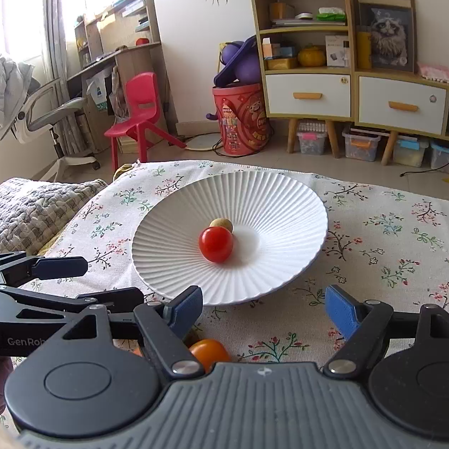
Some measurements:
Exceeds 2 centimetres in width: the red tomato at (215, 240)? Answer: Yes
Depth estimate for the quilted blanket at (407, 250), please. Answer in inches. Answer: 10.7 inches
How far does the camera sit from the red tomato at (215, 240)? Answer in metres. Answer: 0.263 metres
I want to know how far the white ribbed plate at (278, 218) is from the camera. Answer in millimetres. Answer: 302 millimetres
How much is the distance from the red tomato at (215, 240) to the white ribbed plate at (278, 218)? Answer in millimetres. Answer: 80 millimetres
